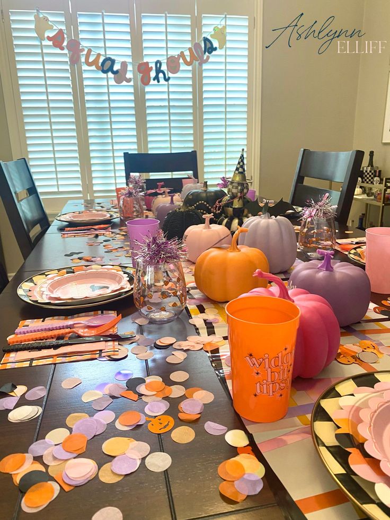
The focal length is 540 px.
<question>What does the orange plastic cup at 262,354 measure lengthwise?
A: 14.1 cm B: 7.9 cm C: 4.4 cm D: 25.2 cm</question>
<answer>A</answer>
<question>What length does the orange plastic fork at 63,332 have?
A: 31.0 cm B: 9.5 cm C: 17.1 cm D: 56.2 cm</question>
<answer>C</answer>
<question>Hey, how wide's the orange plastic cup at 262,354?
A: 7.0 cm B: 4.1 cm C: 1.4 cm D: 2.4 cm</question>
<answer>A</answer>
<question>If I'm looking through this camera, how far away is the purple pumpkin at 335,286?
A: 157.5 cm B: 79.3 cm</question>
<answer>B</answer>
